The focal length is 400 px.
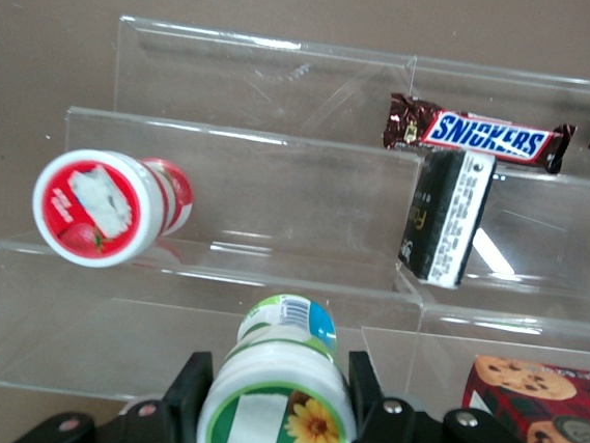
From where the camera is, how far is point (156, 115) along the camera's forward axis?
1.141ft

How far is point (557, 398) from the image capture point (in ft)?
0.574

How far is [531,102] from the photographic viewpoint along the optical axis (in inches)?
13.43

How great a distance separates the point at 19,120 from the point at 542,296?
47.5cm

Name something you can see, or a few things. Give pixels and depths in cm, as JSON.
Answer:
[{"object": "green-and-white lid", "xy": [276, 422], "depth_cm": 12.5}]

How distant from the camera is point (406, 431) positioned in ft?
0.306

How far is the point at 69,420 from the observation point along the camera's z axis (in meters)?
0.101

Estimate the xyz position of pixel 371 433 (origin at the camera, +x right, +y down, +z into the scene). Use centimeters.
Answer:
(1.8, 5.0, 9.2)

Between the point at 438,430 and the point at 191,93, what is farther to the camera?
the point at 191,93

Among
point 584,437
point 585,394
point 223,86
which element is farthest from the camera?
point 223,86

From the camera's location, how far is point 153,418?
0.334 ft

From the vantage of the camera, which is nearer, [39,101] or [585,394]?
[585,394]

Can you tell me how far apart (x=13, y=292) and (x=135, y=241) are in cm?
8.8

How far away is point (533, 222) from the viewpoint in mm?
347

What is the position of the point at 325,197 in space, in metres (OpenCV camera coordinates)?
(0.027, -0.021, 0.352)

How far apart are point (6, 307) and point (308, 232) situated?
0.220 meters

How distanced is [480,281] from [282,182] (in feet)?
0.646

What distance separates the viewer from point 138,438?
93 millimetres
